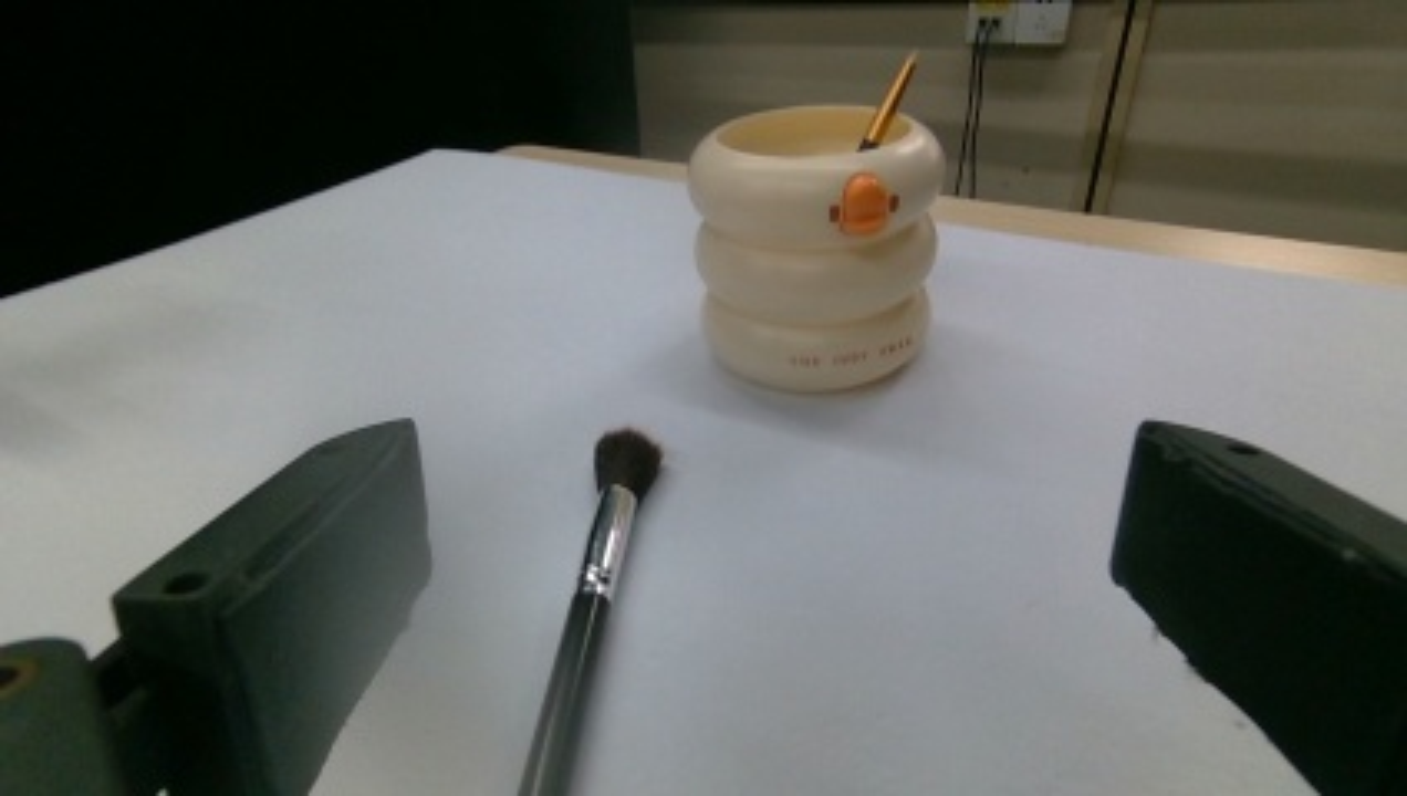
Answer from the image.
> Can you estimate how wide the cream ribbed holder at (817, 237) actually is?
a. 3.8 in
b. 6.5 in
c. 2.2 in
a
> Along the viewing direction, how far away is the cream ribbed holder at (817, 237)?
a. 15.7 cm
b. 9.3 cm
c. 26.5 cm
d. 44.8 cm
c
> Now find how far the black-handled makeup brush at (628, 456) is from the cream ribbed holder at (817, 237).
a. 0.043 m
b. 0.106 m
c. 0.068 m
b
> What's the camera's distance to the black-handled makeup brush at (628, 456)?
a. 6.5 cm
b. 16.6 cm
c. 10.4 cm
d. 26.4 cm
d
